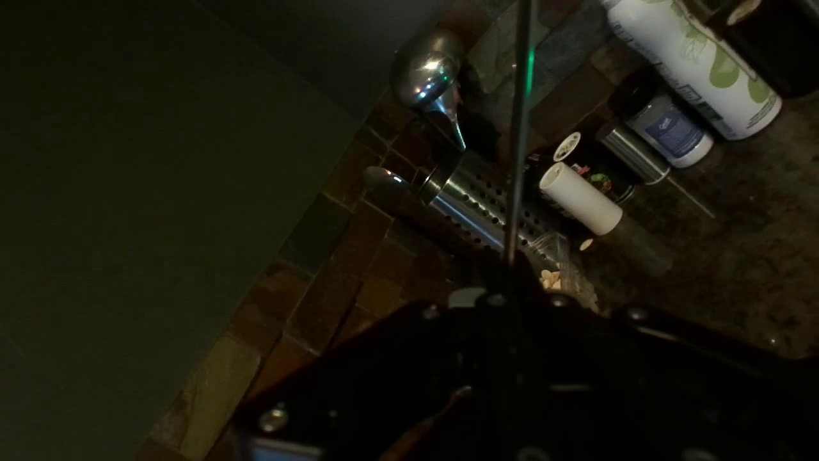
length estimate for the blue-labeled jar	11.0 centimetres.
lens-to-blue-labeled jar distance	45.5 centimetres.
